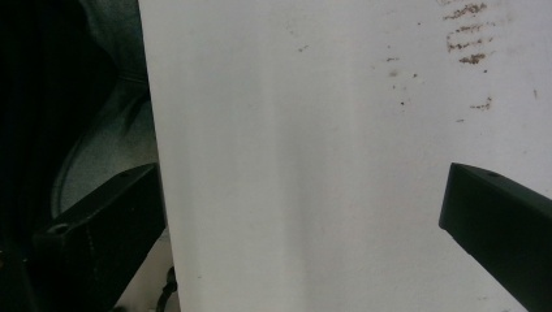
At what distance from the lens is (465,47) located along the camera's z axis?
0.20m

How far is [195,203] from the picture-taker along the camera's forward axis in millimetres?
218

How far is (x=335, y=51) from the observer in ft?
0.68

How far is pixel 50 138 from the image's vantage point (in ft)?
0.93

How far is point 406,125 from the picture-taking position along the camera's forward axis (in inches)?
7.93

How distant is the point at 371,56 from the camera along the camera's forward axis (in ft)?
0.67

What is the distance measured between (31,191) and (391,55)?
361mm

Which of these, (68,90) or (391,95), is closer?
(391,95)

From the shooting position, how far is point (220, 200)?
216mm

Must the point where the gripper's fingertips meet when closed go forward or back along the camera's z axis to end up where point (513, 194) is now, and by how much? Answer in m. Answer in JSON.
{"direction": "back", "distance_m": 0.040}

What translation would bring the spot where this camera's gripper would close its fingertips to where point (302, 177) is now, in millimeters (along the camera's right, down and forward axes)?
(11, 10, 97)

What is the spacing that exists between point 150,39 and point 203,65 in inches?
1.91

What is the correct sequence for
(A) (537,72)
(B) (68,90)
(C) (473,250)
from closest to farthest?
(C) (473,250) → (A) (537,72) → (B) (68,90)

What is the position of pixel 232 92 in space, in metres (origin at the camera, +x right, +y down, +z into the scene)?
(-0.033, -0.047, 0.214)

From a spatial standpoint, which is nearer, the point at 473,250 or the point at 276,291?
the point at 473,250

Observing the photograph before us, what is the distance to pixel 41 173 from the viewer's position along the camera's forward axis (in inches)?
11.35

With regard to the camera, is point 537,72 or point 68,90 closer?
point 537,72

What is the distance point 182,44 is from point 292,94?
93 millimetres

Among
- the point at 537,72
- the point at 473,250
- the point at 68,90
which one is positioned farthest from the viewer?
the point at 68,90

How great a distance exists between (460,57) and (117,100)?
34.6 cm

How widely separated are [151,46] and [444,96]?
22.2cm

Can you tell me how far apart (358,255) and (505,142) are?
0.13 m

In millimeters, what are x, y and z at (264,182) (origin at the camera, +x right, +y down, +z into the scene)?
(-8, 20, 212)

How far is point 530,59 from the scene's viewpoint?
19.2 cm

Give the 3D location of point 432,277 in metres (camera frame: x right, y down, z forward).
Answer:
(0.112, 0.087, 0.201)

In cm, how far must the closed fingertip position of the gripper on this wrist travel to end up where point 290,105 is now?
10.7

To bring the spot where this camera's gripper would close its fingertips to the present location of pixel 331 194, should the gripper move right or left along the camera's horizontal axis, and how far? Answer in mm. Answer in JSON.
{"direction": "right", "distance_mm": 32}
